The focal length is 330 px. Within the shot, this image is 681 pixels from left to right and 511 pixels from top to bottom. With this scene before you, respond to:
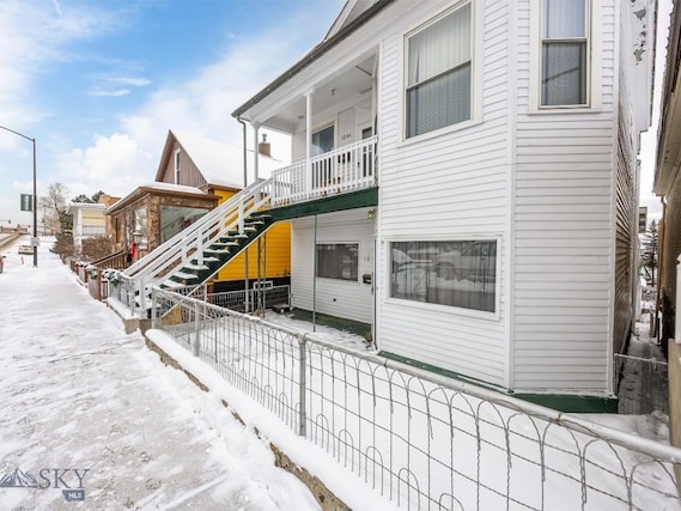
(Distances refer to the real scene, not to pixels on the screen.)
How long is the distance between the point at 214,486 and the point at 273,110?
8094mm

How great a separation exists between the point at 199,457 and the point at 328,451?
1.18m

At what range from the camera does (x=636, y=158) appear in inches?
413

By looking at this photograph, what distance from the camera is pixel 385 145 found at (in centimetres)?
563

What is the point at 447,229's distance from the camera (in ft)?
15.7

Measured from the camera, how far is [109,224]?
52.8ft

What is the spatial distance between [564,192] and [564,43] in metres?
1.85

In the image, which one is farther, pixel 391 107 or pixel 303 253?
pixel 303 253

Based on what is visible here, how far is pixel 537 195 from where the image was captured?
4188 mm

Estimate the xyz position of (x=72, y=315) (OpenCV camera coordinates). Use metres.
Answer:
(-6.80, 1.51, 8.08)

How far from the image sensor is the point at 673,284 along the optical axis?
7988mm

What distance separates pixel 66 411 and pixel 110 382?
766mm

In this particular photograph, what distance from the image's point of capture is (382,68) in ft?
18.6

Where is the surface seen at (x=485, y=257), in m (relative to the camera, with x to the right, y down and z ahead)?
(1.92, 0.03, 4.50)

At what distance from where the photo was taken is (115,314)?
7853mm

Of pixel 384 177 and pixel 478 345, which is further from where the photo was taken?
pixel 384 177

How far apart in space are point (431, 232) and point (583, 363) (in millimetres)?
2456

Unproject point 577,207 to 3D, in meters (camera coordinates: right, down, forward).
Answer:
(2.88, -0.59, 4.16)

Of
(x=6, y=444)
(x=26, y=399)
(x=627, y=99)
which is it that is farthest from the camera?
(x=627, y=99)

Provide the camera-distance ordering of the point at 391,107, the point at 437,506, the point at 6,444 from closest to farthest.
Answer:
the point at 437,506, the point at 6,444, the point at 391,107

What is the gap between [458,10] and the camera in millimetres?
4724

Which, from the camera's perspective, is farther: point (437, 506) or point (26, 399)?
point (26, 399)

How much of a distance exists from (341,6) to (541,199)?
23.2 feet
